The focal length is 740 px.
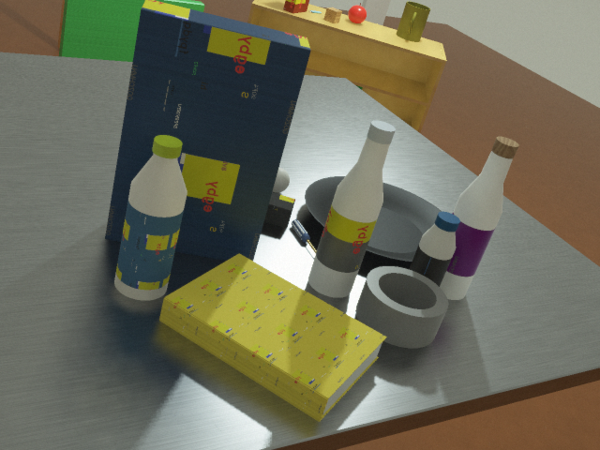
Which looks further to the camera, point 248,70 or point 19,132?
point 19,132

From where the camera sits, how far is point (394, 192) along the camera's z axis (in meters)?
1.24

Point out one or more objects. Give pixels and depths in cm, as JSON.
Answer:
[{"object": "screwdriver", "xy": [302, 232], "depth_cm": 105.7}, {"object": "bottle", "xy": [478, 218], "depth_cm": 96.4}]

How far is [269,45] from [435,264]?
1.170 feet

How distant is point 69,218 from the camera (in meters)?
0.95

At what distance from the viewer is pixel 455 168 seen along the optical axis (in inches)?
58.03

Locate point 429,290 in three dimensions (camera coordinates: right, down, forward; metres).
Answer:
(0.166, 0.083, 0.943)

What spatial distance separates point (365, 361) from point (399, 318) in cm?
8.6

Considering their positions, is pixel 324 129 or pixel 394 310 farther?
pixel 324 129

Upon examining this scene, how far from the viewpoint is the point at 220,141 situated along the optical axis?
2.873 feet

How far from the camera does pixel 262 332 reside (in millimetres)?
798

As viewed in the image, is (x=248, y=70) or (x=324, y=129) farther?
(x=324, y=129)

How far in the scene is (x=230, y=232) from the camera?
93.9 centimetres

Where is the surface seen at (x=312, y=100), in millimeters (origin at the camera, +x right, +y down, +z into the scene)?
(28, -270, 1603)

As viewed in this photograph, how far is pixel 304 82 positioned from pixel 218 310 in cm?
99.2

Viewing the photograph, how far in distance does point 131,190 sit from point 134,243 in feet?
0.19

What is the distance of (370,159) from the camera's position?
0.88 m

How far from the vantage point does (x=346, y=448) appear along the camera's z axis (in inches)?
71.79
